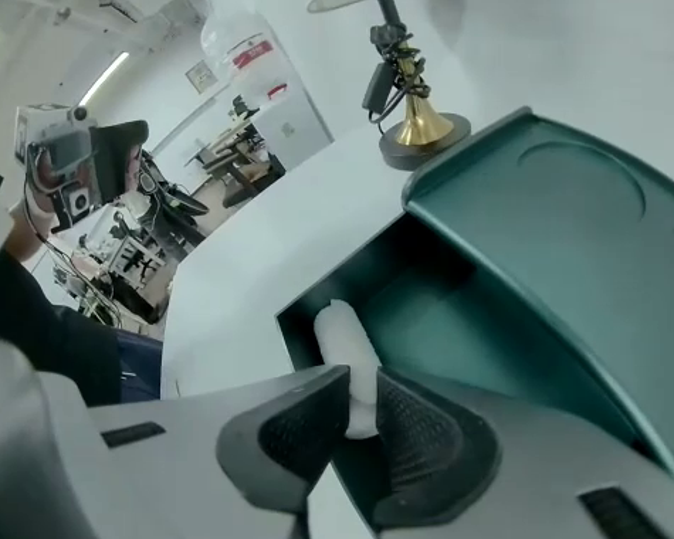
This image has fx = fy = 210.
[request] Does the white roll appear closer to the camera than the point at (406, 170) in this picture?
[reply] yes
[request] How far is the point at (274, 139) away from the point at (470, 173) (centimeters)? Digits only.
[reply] 118.0
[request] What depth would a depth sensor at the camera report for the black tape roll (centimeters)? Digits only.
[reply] not in frame
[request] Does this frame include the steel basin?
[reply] no
